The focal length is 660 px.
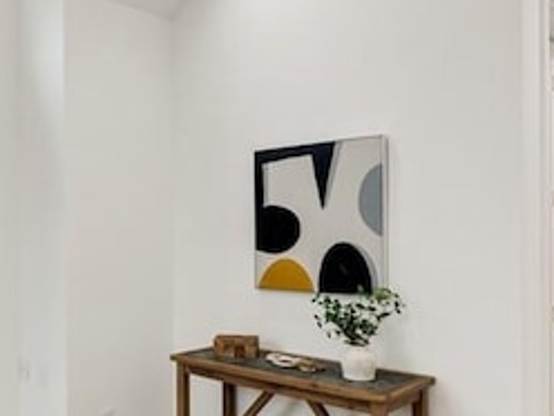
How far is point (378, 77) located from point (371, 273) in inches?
34.6

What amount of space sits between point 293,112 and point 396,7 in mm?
666

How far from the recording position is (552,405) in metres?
3.55

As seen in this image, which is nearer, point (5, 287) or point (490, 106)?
point (490, 106)

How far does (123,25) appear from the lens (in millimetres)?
3664

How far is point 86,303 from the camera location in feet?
11.1

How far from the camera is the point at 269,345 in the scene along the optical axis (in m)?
3.42

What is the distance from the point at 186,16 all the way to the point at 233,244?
137 cm

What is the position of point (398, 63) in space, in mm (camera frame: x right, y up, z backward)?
(506, 615, -3029)

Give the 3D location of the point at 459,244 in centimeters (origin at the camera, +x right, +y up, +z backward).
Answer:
(72, -16, -282)

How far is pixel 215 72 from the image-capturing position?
12.2 ft

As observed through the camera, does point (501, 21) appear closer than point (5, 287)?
Yes

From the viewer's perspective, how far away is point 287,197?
11.0ft

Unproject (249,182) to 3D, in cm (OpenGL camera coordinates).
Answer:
(-17, 13, -354)

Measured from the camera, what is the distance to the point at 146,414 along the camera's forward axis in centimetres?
369

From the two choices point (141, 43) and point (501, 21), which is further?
point (141, 43)

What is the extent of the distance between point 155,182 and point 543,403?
7.39 ft

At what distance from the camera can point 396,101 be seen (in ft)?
9.94

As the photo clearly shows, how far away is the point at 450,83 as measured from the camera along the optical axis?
2881 millimetres

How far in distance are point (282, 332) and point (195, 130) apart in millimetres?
1251

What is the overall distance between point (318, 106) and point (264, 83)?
358mm
